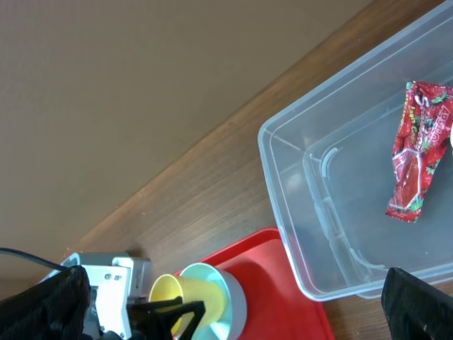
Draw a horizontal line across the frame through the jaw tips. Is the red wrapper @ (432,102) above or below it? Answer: above
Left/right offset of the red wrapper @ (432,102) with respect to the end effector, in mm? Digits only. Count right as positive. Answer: 186
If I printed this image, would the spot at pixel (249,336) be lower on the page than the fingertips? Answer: yes
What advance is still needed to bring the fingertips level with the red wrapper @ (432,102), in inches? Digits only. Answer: 8.6
